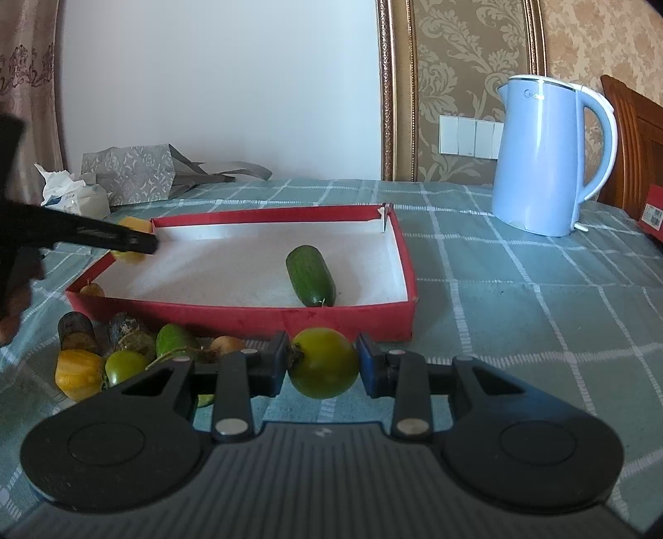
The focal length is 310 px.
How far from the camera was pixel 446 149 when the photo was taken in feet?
2.077

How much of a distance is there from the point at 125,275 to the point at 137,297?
0.063m

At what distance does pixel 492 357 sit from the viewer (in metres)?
0.187

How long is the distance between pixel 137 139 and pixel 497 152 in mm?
1067

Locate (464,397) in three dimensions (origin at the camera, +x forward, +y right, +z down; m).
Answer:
(0.068, 0.037, 0.035)

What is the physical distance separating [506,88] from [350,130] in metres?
0.442

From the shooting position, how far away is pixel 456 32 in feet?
1.641

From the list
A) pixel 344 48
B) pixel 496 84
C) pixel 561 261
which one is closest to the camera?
pixel 561 261

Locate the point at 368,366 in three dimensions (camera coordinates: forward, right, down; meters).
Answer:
(0.101, 0.016, 0.035)

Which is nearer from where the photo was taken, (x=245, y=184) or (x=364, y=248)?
(x=364, y=248)

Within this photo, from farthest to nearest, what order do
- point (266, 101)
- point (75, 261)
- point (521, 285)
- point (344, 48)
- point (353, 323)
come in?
point (266, 101) → point (344, 48) → point (75, 261) → point (521, 285) → point (353, 323)

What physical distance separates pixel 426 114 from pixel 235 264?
0.548 m

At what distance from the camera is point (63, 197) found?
46.2cm

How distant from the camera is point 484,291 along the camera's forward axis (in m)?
0.259

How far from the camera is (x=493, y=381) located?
0.072 metres

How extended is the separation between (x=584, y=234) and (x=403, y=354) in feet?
1.597

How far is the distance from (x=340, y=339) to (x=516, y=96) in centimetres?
44.9

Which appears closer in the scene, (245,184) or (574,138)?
(574,138)

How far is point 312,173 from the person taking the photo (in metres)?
0.814

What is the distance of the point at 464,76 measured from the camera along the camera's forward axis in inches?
21.53

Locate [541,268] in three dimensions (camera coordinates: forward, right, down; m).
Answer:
(0.287, 0.250, 0.007)

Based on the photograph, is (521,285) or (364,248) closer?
(521,285)

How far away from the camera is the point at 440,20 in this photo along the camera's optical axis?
0.495 meters
